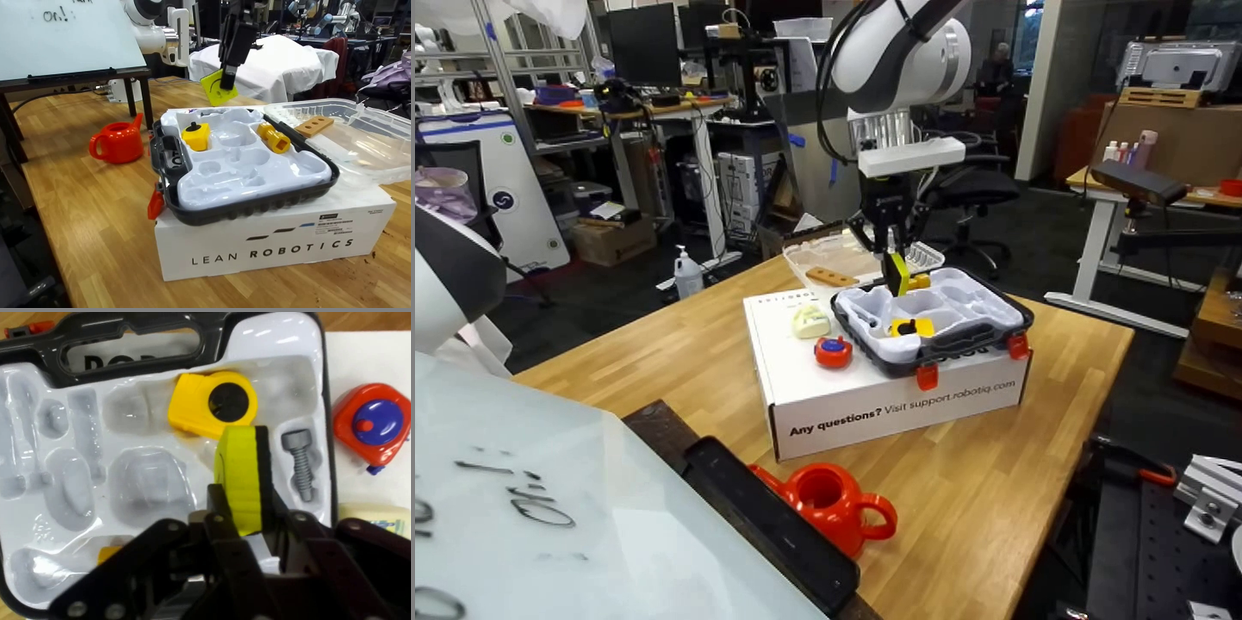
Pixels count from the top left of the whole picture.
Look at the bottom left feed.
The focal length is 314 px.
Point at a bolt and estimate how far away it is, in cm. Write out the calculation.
Pixel: (301, 461)
Endpoints: (295, 430), (304, 501)
Size in the image = sqrt((304 - 295)^2 + (501 - 430)^2) = 72 px
Real size ≈ 5.3 cm
Distance from the camera = focal length * real size / size in the image = 314 * 5.3 / 72 = 23.1 cm
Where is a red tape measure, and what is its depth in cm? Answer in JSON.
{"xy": [390, 411], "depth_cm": 23.9}
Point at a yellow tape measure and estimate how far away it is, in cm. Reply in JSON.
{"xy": [194, 403], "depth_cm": 22.9}
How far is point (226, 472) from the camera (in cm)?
15.6
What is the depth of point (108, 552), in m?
0.242
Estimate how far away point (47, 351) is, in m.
0.236
